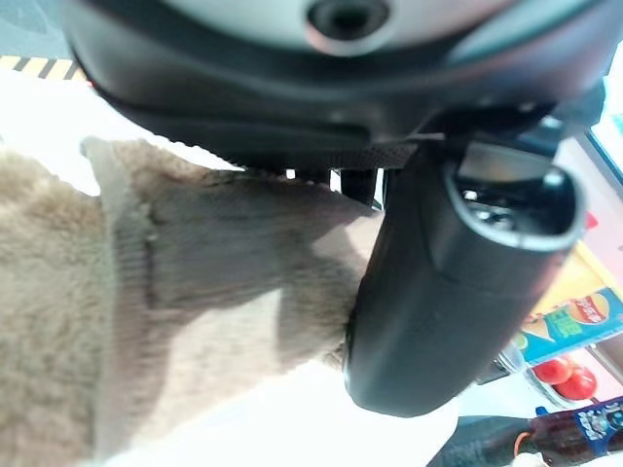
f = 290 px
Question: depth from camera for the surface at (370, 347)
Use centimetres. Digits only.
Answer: 6.9

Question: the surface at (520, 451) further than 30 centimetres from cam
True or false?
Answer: true

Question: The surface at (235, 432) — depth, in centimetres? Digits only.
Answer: 10.2

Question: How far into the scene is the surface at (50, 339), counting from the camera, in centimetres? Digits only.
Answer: 7.5

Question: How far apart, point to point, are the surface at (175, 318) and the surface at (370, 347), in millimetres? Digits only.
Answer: 53

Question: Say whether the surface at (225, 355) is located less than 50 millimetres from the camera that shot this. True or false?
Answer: false

